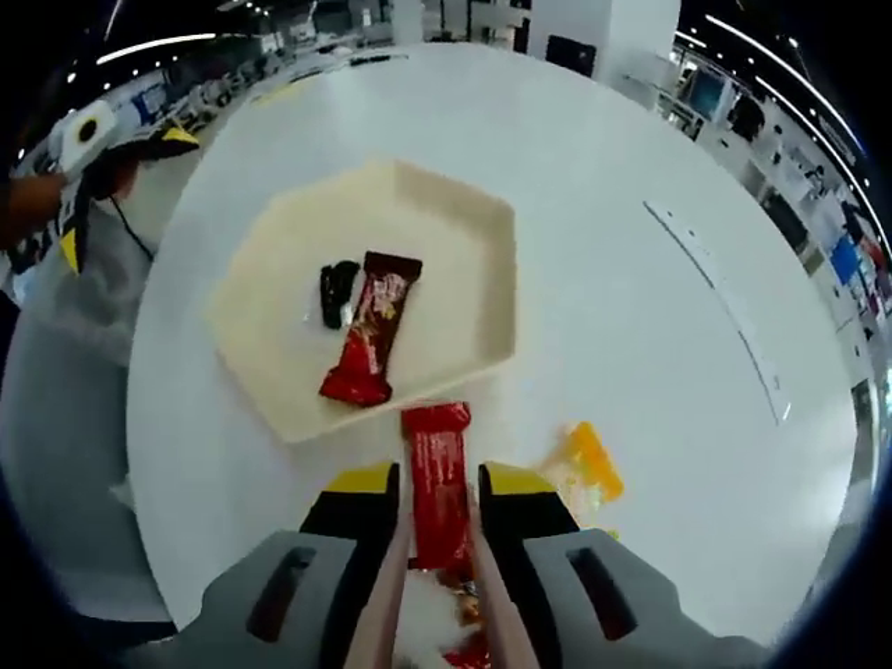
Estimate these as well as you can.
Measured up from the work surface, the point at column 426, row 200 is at 16mm.
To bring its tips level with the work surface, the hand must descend 20mm.
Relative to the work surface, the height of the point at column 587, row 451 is 15mm.
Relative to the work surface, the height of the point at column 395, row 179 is 21mm.
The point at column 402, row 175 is 25mm above the work surface.
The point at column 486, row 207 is 29mm above the work surface.
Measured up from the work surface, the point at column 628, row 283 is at 0mm.
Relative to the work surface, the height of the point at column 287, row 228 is 15mm.
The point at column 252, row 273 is 16mm above the work surface.
